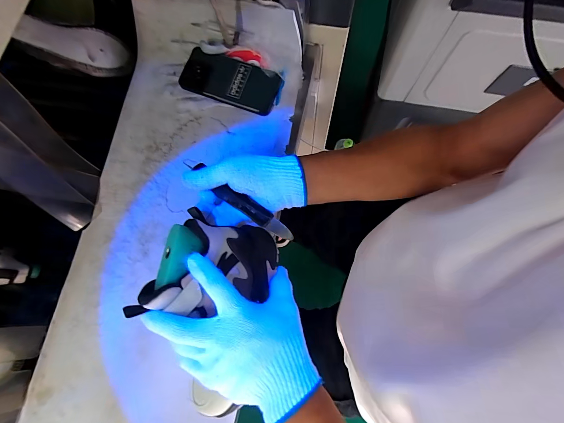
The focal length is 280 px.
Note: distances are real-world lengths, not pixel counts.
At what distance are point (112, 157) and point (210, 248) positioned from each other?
0.904 ft

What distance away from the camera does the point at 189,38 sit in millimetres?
495

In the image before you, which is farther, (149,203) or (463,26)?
(463,26)

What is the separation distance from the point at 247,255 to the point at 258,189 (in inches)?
3.36

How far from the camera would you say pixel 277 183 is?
0.36 meters

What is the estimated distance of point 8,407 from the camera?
38.3cm

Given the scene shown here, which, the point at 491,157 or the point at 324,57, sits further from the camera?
the point at 324,57

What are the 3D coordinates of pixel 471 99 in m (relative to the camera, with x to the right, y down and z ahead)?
(0.458, -0.270, 0.669)

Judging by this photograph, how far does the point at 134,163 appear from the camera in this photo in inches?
18.36

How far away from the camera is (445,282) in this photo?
0.24m

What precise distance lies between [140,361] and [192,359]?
161 millimetres

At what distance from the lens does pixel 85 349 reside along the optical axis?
1.334 feet

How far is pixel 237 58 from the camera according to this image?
485 mm

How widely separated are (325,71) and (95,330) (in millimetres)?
613

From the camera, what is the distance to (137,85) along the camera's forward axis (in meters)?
0.50

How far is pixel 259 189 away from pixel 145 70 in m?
0.35

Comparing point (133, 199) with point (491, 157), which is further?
point (133, 199)

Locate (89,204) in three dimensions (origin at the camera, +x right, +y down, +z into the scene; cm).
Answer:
(-30.5, -1.1, 44.8)

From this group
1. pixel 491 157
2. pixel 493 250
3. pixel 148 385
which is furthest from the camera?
pixel 148 385

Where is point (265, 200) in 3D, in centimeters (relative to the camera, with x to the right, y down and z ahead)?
(-2.1, -1.4, 36.9)

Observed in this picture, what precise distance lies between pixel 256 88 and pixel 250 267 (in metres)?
0.30

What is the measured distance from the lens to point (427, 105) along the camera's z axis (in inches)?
28.41

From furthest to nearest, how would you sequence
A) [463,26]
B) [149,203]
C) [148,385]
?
[463,26] > [149,203] > [148,385]
